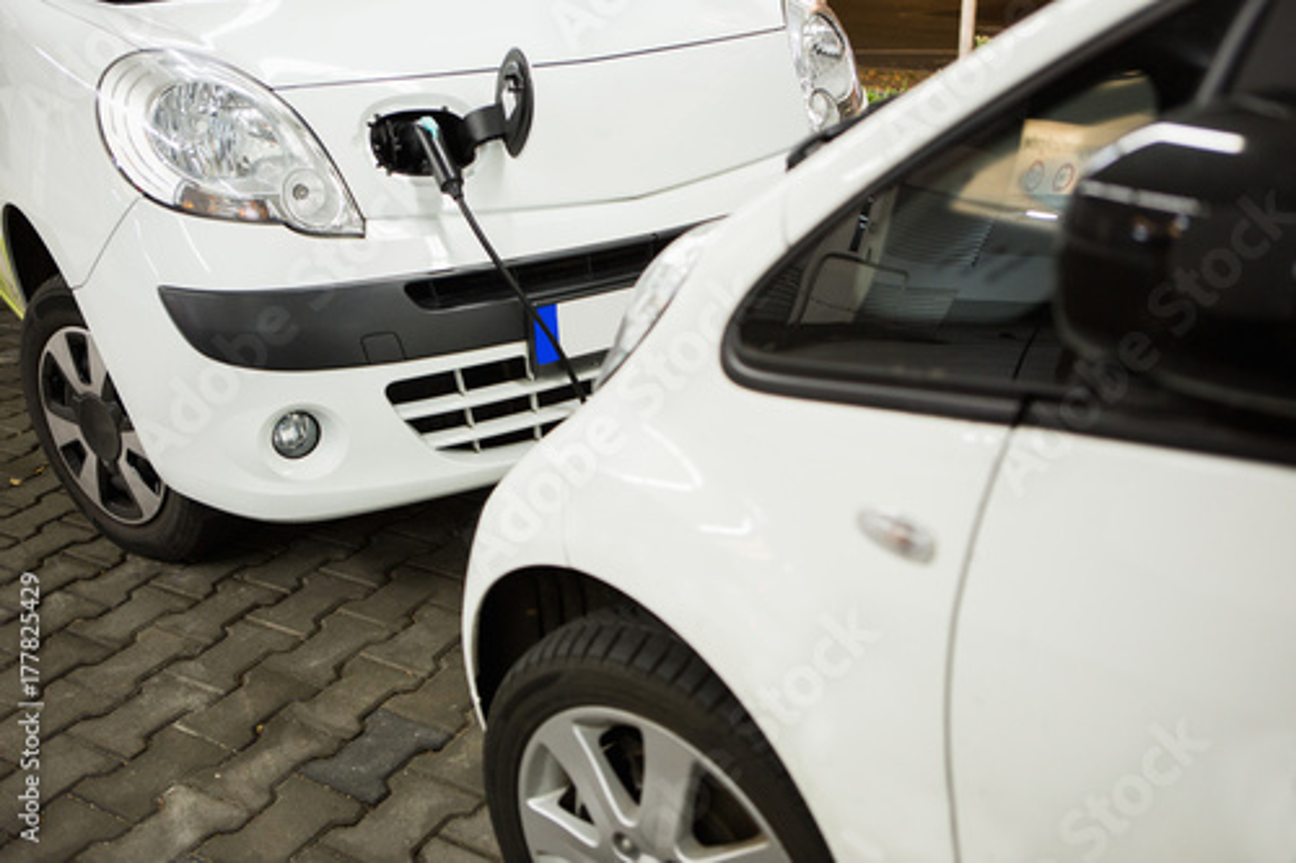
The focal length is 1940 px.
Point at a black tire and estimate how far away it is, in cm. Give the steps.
Position in the image: (102, 439)
Edges: (27, 309), (172, 558)
Size in pixels = √((172 − 27)² + (558 − 309)²) = 288 px
Real size ≈ 55.3 cm
Distance from the camera = focal length × real size / size in pixels = 1940 × 55.3 / 288 = 372.5 cm
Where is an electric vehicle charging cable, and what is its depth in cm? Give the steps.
Position in the image: (457, 195)
Edges: (418, 123), (584, 402)
Size in pixels = √((584 − 418)² + (402 − 123)²) = 325 px
Real size ≈ 55.9 cm
Distance from the camera = focal length × real size / size in pixels = 1940 × 55.9 / 325 = 333.7 cm
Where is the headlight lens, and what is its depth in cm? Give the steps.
Position in the image: (219, 146)
Edges: (102, 84), (364, 224)
Size in pixels = √((364 − 102)² + (224 − 84)²) = 297 px
Real size ≈ 50.9 cm
Distance from the camera = focal length × real size / size in pixels = 1940 × 50.9 / 297 = 332.5 cm
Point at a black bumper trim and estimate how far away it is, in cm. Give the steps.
Position in the image: (395, 309)
Edges: (187, 340), (680, 231)
Size in pixels = √((680 − 187)² + (340 − 231)²) = 505 px
Real size ≈ 86.5 cm
Distance from the camera = focal length × real size / size in pixels = 1940 × 86.5 / 505 = 332.3 cm
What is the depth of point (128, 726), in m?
3.290
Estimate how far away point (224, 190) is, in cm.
331.2
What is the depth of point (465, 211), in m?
3.316
